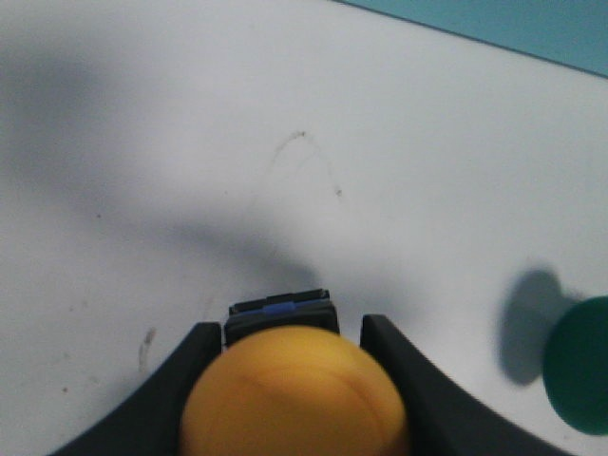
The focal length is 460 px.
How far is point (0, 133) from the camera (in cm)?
15.4
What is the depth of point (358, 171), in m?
0.158
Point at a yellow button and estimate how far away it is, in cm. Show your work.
Pixel: (295, 393)
Edges: (192, 390), (397, 390)
Size in the image = 397 - 192 = 205 px
Real size ≈ 3.3 cm
Distance from the camera = focal length × real size / size in the image = 460 × 3.3 / 205 = 7.4 cm
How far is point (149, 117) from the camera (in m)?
0.156
